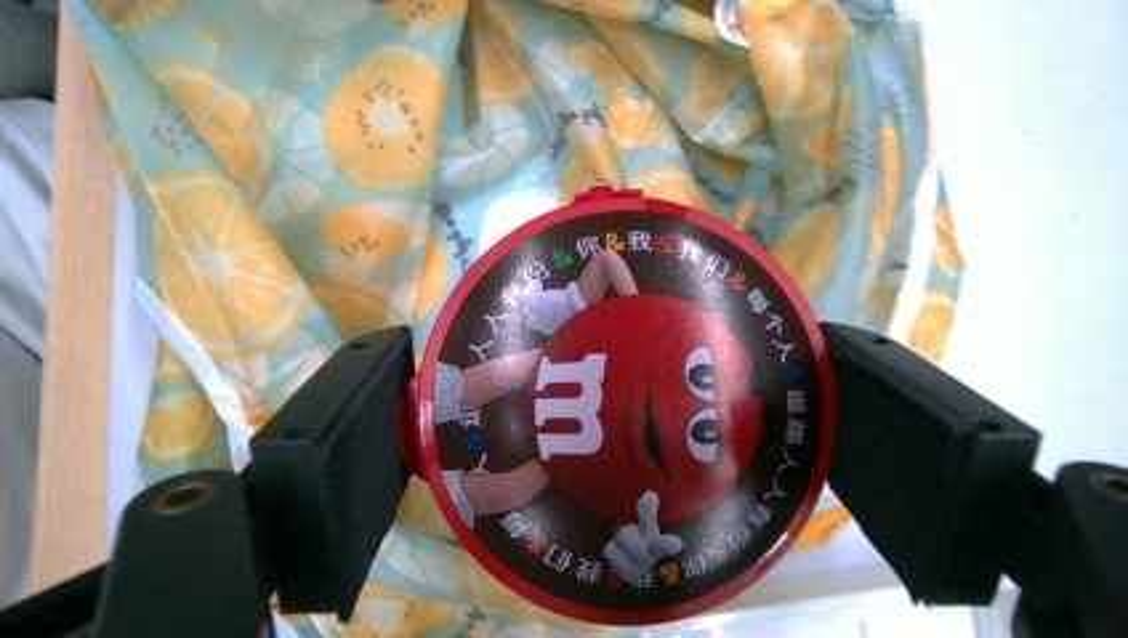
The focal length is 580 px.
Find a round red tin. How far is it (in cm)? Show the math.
Location: (618, 410)
Opposite edges: (532, 600), (721, 222)
Apparent size = √((721 − 532)² + (600 − 222)²) = 423 px
Physical size ≈ 6.3 cm
Depth = focal length × physical size ÷ apparent size = 580 × 6.3 ÷ 423 = 8.6 cm
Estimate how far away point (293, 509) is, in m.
0.066
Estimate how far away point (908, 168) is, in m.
0.206
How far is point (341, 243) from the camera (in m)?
0.197
